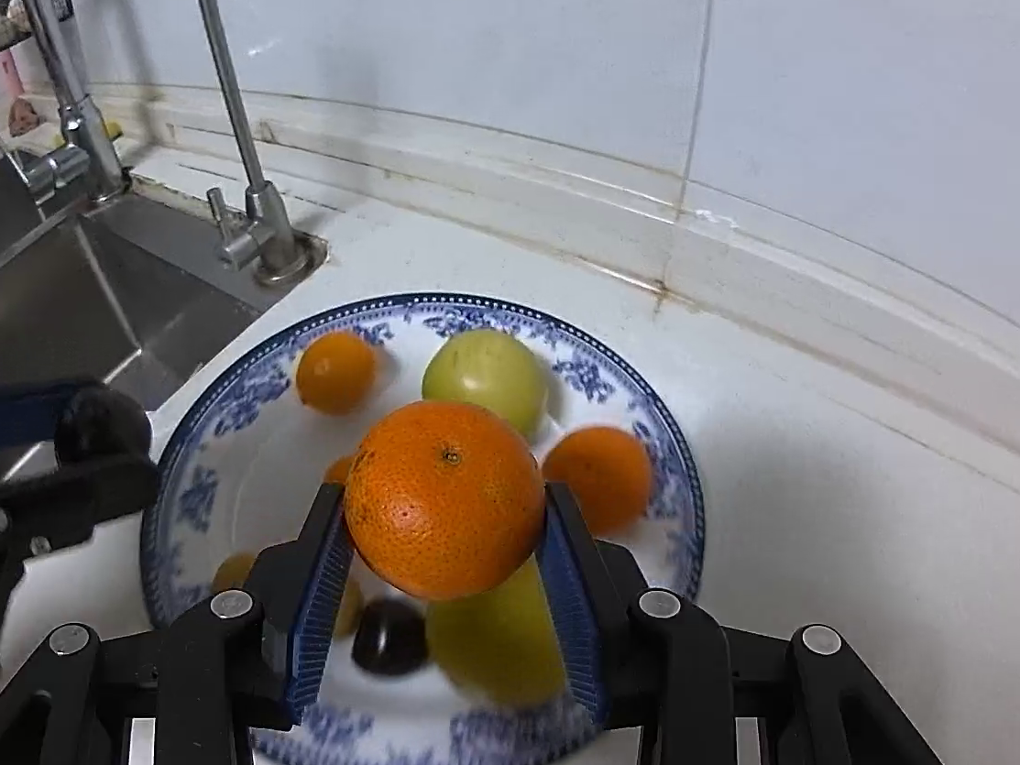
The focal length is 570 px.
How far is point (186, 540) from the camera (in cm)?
19.8
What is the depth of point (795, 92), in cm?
19.4
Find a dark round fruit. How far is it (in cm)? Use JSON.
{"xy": [391, 627], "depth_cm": 16.0}
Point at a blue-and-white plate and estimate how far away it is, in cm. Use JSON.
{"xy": [244, 461], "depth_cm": 22.9}
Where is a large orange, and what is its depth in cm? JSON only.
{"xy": [443, 490], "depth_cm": 10.4}
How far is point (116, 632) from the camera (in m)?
0.177
